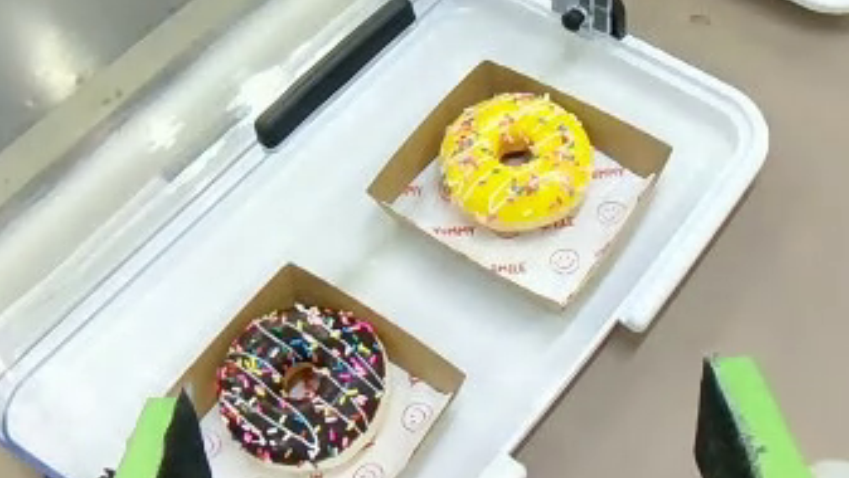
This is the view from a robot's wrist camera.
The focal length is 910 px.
- the yellow-iced donut grip opening: 4 inches
- the cardboard box located at x=555, y=275 real width: 6 inches
